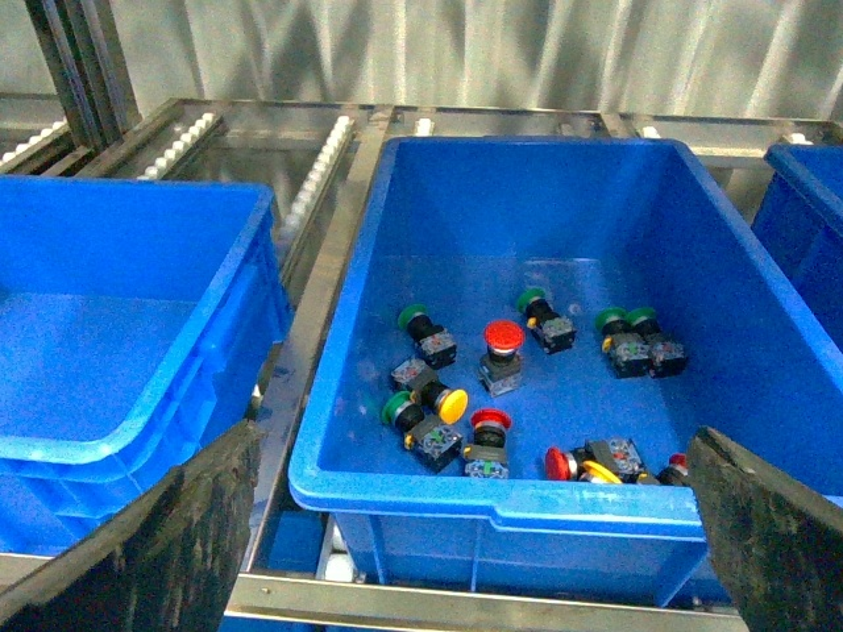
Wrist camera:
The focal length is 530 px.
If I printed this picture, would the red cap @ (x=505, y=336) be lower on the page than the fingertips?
no
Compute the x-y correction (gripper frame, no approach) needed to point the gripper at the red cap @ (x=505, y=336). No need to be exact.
73 millimeters to the right, 196 millimeters down
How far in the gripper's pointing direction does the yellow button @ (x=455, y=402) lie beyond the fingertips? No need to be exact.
323 millimeters
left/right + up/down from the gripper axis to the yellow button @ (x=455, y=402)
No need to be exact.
25 millimeters to the right, 249 millimeters down
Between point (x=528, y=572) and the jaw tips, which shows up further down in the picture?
point (x=528, y=572)
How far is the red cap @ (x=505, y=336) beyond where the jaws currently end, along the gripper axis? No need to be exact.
356 millimeters
